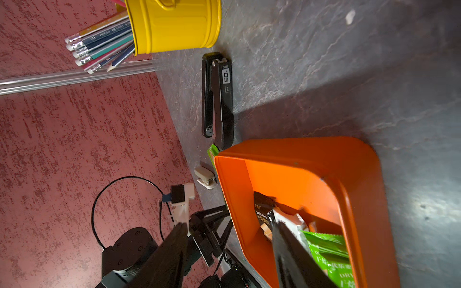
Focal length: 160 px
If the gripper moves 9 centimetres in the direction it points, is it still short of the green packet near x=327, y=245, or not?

No.

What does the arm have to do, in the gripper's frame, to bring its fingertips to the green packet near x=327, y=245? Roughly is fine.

Right 11 centimetres, down 8 centimetres, forward 5 centimetres.

